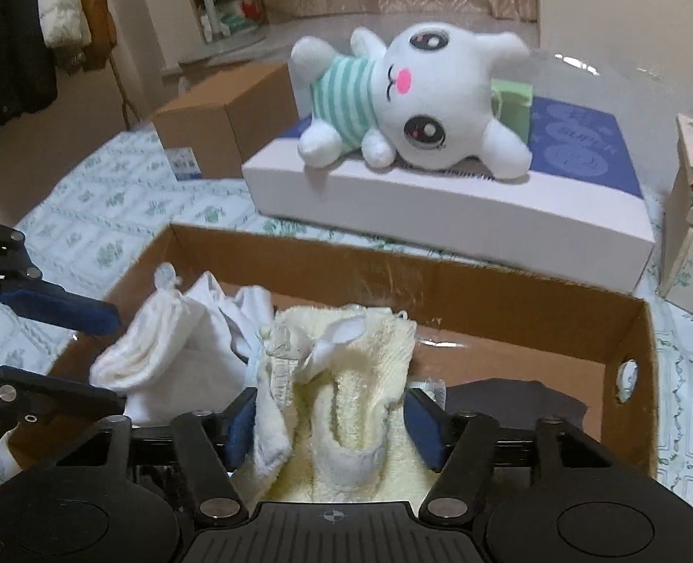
I'm trying to figure out if the yellow towel near <349, 385> or the box near <515, 302> is closer to the camera. Which? Answer in JSON.

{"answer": "yellow towel"}

What's the camera depth reading for point <522, 450> in centimetres? Answer in JSON.

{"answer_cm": 7.5}

What depth does the camera see point <322, 400> at in centimetres? Answer in JSON.

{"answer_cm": 15.4}

Is point <552, 296> nearer to the camera than point <97, 451>, or the other way round? Answer in JSON.

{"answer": "point <97, 451>"}

What's the camera's distance to point <640, 390> in centimetres? Answer in JSON.

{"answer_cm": 14.7}

Give the depth of point <509, 462> relative to the camera. (Unit: centimetres) Answer in JSON.

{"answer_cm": 7.4}

Please verify whether the lens is less than 25 centimeters from point <341, 468>. Answer in JSON.

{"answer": true}

